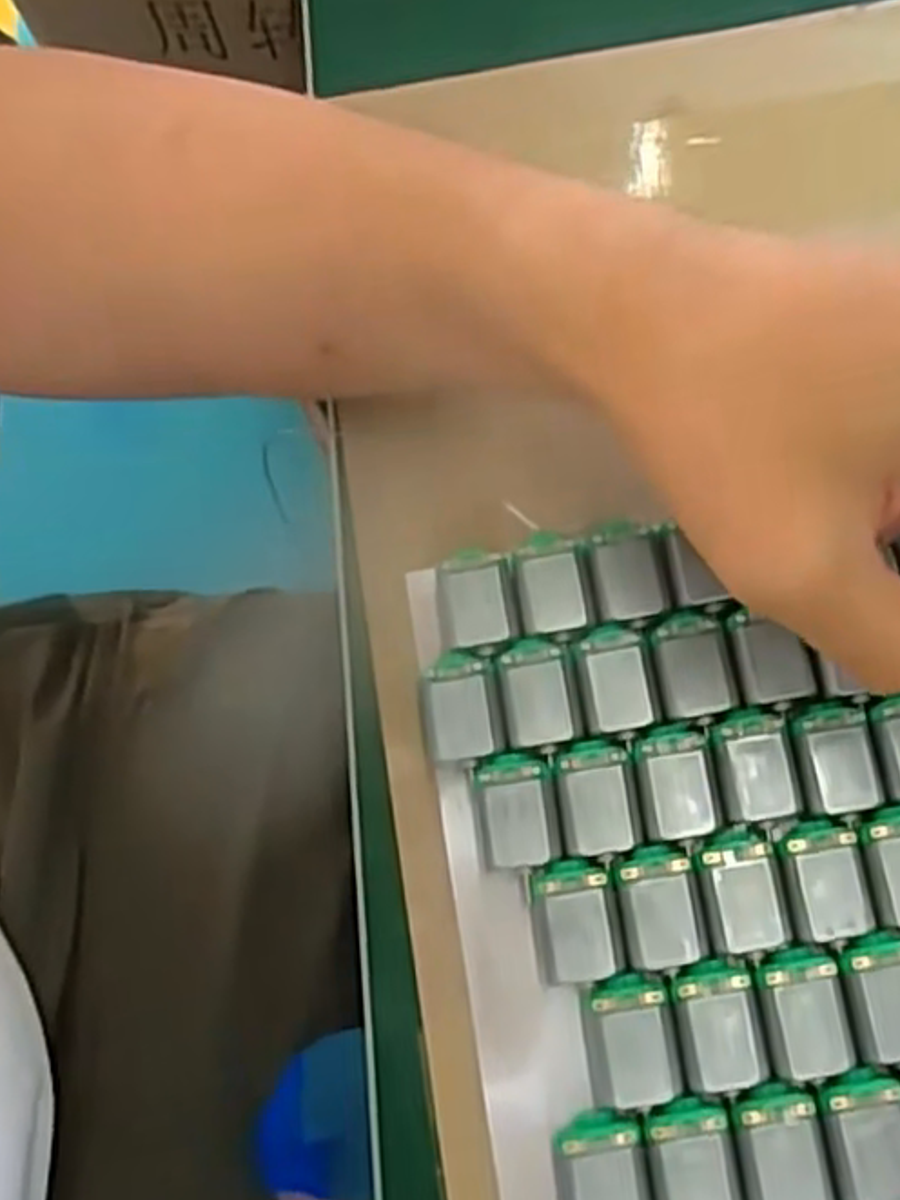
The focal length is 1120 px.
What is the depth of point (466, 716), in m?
0.27
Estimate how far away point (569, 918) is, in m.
0.26
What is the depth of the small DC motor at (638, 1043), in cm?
25.4
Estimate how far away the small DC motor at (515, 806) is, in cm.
27.2
